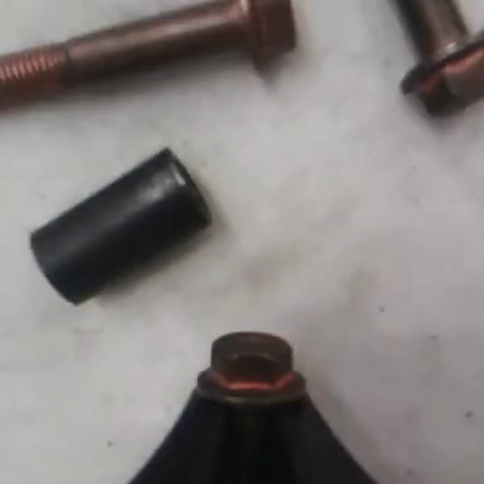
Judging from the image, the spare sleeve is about 0.037m long.
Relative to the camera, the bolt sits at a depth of 0.106m.
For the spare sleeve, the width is 0.018m.
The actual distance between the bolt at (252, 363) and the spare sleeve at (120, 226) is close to 0.044m.
